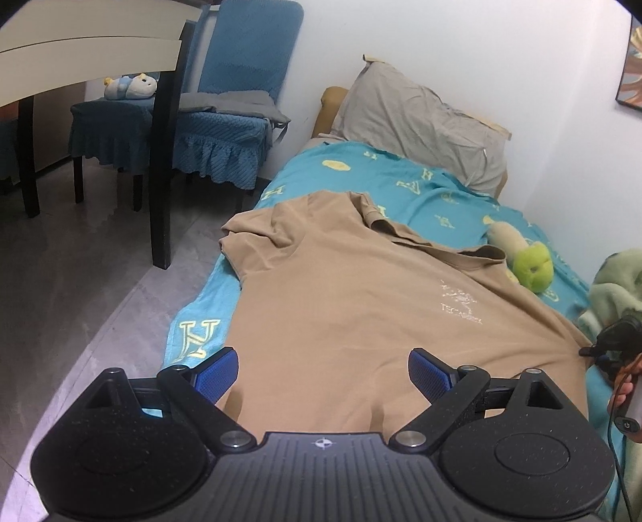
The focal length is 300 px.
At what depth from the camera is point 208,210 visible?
45.21 inches

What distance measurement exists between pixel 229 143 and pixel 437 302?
0.848m

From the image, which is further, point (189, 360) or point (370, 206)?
point (370, 206)

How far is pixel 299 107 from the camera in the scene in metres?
1.152

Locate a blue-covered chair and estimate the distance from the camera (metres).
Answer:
[224, 121], 0.821 metres

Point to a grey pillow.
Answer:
[421, 125]

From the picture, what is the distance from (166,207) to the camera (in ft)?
2.522

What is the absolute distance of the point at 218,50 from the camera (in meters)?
0.959

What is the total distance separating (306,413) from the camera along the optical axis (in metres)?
0.206

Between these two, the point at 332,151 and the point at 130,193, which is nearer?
the point at 332,151

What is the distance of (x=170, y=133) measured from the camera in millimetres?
655

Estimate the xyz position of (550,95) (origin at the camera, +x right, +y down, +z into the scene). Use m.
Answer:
(1.026, -0.846, 0.869)

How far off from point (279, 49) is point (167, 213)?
0.856 meters

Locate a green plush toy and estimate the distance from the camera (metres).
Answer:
(531, 266), 0.539 metres

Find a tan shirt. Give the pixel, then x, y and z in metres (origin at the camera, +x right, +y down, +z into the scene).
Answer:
[352,306], at (0.028, 0.026, 0.309)

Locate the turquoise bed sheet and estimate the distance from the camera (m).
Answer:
[405, 184], 0.732 m

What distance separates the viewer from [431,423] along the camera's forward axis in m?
0.066

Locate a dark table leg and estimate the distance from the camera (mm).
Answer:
(165,161), 688 mm

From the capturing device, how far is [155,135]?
64.2 centimetres

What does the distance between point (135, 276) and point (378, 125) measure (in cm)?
94.7

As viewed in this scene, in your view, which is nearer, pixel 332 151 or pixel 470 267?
pixel 470 267

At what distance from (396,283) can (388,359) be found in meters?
0.124

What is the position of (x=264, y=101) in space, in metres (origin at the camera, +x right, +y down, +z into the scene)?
(-0.245, -0.717, 1.027)
